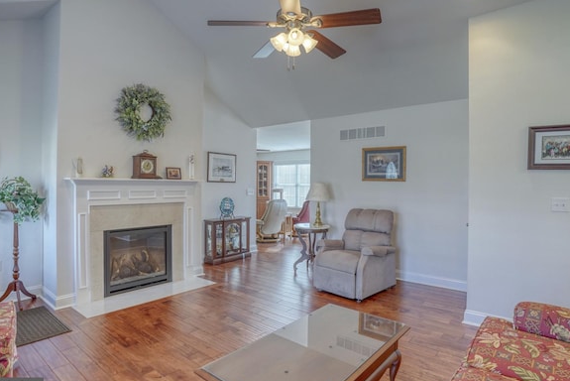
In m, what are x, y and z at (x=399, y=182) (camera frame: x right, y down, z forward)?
(1.66, -0.12, 4.77)

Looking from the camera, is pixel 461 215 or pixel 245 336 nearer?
pixel 245 336

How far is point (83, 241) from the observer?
3.70 meters

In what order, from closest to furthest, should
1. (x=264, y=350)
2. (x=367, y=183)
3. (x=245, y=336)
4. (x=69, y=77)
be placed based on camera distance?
(x=264, y=350), (x=245, y=336), (x=69, y=77), (x=367, y=183)

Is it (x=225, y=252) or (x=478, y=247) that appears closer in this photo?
(x=478, y=247)

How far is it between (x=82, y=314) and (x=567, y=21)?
5204 mm

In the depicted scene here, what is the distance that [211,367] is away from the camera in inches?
68.5

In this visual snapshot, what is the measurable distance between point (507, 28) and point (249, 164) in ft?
14.8

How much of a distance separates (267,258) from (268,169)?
3.17 m

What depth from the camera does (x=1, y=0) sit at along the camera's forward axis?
3.26 m

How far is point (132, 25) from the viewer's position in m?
4.09

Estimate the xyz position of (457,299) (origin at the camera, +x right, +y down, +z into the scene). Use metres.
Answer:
(2.06, 1.30, 3.95)

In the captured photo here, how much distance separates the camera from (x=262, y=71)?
4.84m

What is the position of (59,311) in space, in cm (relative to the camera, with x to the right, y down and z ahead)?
(-233, 125, 353)

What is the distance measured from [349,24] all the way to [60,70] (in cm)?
305

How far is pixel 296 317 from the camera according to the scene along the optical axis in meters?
3.38

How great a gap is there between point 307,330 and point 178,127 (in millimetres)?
3331

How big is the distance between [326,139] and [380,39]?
6.78 ft

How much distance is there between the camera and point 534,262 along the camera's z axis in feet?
9.60

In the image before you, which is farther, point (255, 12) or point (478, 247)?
point (255, 12)

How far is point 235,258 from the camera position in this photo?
231 inches

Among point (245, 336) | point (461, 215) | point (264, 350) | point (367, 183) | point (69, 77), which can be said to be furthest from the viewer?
point (367, 183)

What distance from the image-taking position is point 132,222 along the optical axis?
4102 millimetres
